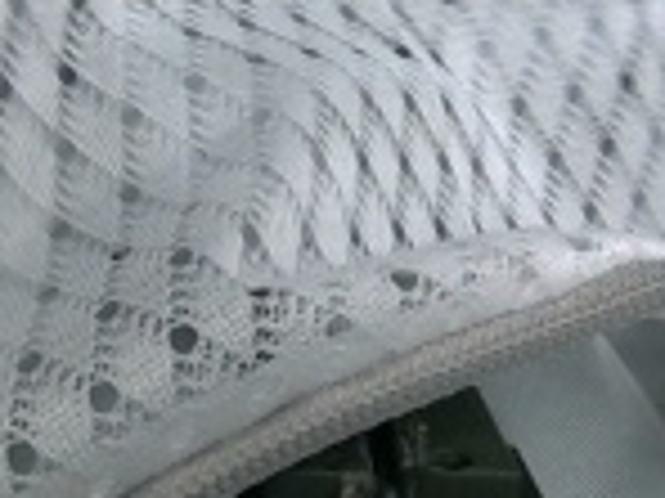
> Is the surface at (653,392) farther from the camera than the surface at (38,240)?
yep
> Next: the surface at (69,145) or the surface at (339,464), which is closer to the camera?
the surface at (339,464)
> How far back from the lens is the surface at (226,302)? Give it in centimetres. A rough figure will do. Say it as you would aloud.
nine centimetres
